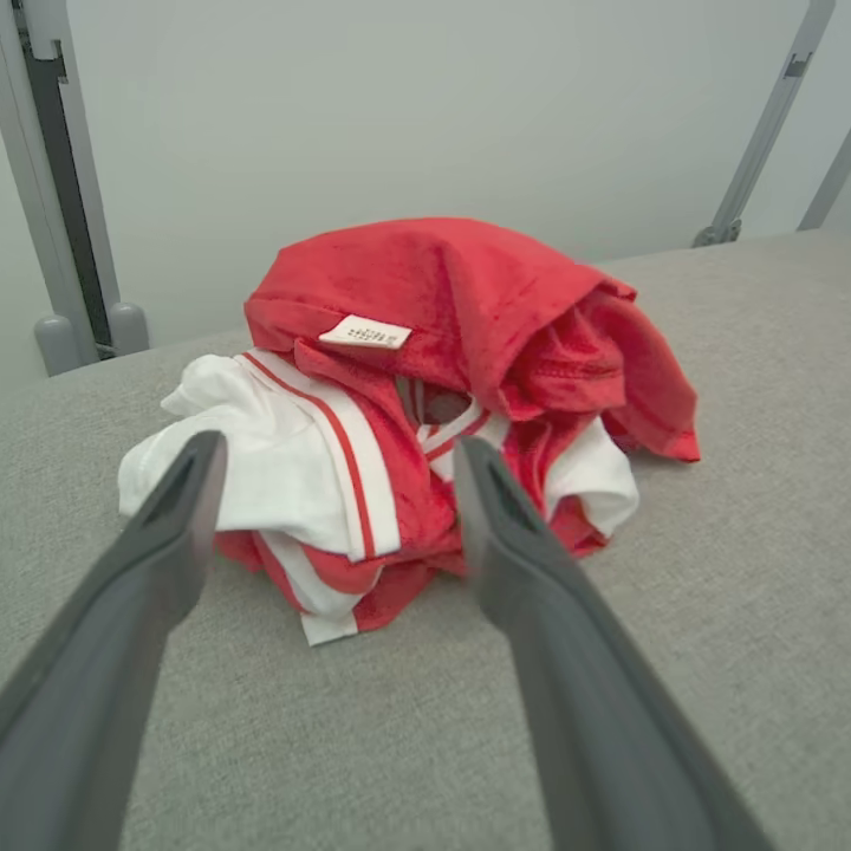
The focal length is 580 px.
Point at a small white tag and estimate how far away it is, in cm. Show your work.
Position in the image: (361, 332)
Endpoints: (333, 328), (406, 336)
Size in the image = sqrt((406 - 333)**2 + (336 - 328)**2) = 73 px
Physical size ~ 2.8 cm
Distance = focal length * physical size / size in the image = 580 * 2.8 / 73 = 22.2 cm
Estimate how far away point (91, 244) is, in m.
0.602
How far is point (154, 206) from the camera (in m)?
0.602
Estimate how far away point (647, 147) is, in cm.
84.9
